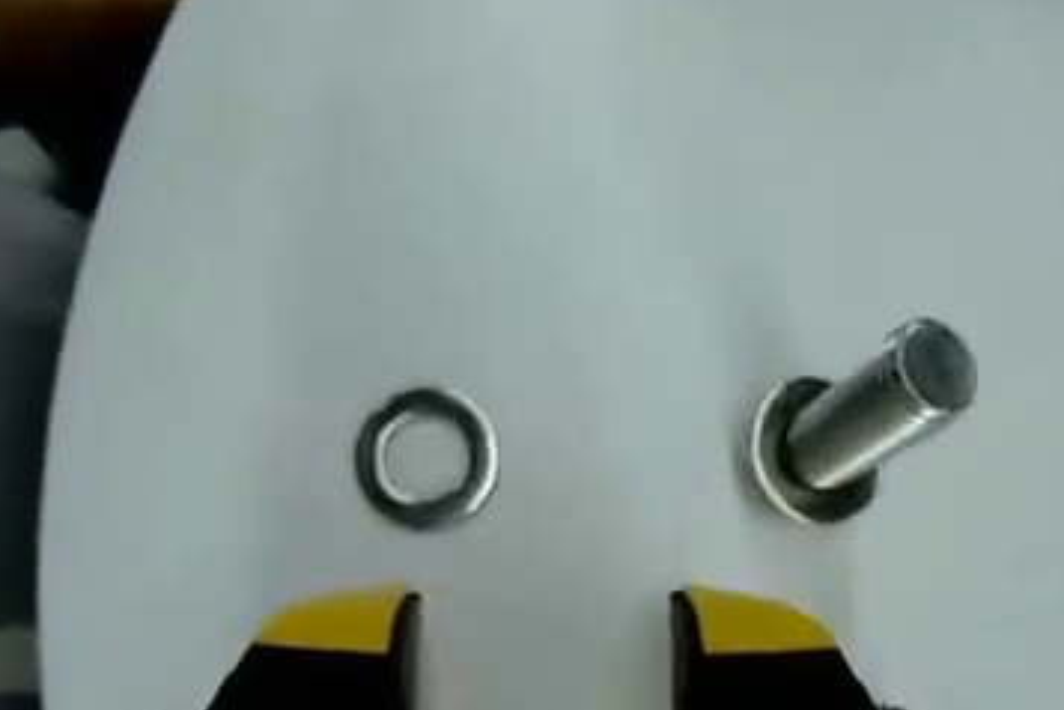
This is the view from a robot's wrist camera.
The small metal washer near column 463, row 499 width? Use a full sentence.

Width-wise, the small metal washer near column 463, row 499 comes in at 36 mm.

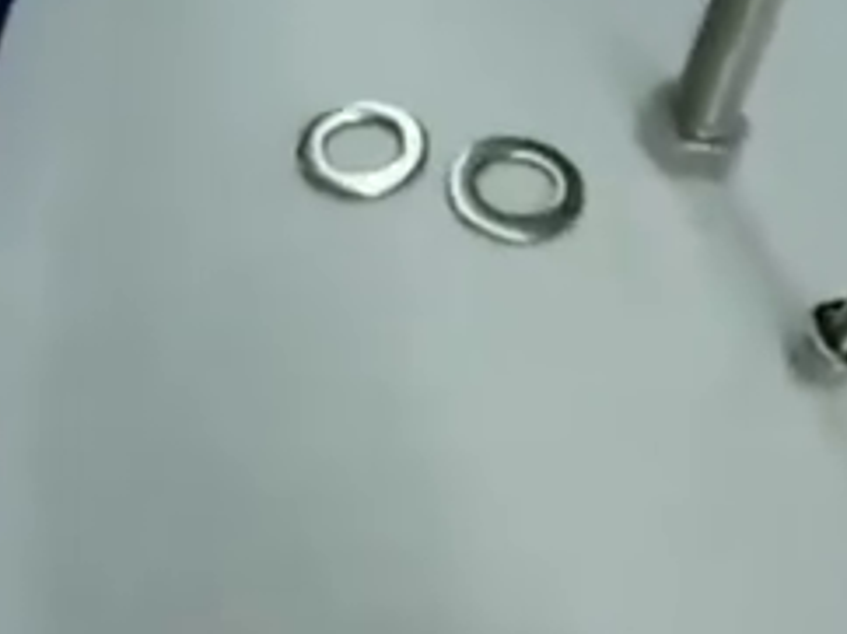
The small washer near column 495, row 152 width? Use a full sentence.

Width-wise, the small washer near column 495, row 152 comes in at 36 mm.

